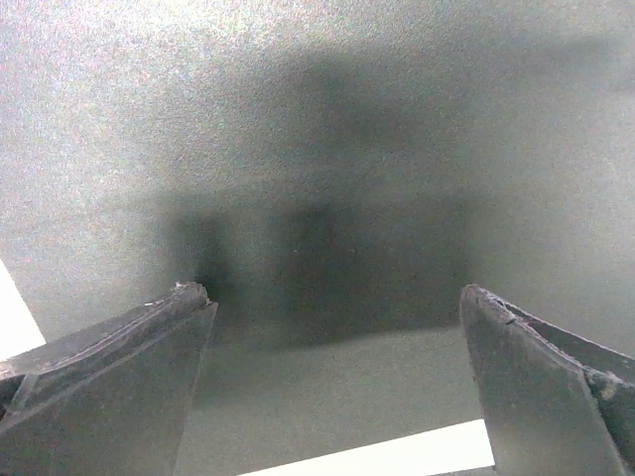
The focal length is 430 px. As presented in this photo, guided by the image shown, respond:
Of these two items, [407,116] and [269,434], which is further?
[269,434]

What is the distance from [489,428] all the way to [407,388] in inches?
2.51

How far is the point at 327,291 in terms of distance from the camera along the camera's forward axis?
0.519ft

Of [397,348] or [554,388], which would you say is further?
[397,348]

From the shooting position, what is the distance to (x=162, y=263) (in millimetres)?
150

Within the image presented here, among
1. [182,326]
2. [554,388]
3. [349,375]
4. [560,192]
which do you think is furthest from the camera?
[349,375]

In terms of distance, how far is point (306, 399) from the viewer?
176 mm

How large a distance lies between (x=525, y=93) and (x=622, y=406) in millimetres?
109

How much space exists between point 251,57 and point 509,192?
9.8cm

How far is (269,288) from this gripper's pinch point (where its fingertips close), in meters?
0.023

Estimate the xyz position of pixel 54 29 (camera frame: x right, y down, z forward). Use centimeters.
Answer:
(-7.2, -5.8, 12.3)

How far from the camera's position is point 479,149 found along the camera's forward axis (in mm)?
143

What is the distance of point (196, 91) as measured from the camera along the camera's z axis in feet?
0.431

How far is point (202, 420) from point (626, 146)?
0.631ft

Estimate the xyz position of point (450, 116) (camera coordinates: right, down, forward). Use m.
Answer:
(0.044, -0.040, 0.138)

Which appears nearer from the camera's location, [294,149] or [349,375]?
[294,149]

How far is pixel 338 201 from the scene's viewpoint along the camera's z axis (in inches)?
5.75

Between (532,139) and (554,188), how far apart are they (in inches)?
0.84

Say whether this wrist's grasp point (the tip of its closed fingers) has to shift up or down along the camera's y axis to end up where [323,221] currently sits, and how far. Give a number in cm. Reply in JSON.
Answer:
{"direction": "up", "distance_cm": 2.4}

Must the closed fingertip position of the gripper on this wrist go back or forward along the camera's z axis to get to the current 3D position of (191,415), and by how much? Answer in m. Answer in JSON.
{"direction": "forward", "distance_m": 0.025}

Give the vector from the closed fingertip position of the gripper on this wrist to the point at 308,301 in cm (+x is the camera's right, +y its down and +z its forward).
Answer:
(-0.9, 0.5, 1.0)

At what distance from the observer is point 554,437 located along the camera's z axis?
78 millimetres

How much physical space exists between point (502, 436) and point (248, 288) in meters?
0.094

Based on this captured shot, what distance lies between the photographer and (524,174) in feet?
0.481

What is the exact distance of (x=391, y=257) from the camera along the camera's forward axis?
155 mm

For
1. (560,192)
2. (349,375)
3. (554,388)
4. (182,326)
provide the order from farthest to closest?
(349,375) → (560,192) → (182,326) → (554,388)

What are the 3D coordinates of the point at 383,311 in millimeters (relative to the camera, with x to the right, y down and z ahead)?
(25, 28, 163)
